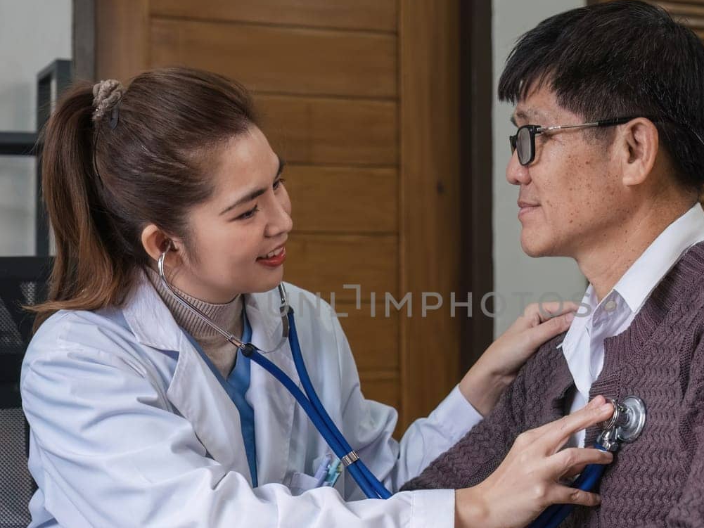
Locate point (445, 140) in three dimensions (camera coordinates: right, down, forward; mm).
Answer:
(248, -325, 2932)

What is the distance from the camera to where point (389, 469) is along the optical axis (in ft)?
5.84

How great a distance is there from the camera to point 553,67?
145 cm

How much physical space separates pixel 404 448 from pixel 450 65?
1.44 m

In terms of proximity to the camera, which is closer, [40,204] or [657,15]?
[657,15]

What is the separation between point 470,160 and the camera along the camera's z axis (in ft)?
9.46

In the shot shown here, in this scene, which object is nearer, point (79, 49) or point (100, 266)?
point (100, 266)

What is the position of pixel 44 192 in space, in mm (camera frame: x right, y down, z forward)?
(-422, -97, 1562)

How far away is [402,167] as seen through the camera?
2.91 metres

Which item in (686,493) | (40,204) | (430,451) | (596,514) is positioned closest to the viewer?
(686,493)

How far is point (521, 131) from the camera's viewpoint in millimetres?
1485

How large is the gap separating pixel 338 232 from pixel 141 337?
1.44 m

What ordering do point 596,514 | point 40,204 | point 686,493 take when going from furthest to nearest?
point 40,204 > point 596,514 > point 686,493

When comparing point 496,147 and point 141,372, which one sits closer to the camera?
point 141,372

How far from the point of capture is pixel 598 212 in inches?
57.2

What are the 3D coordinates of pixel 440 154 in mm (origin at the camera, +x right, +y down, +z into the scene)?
(235, -290, 2930)

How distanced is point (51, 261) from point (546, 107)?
869 millimetres

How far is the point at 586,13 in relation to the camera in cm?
144

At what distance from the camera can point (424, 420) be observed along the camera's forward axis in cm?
177

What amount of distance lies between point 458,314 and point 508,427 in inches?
51.8

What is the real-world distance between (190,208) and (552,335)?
55 centimetres

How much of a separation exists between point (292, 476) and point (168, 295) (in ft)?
1.05

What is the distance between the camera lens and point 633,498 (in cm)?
125
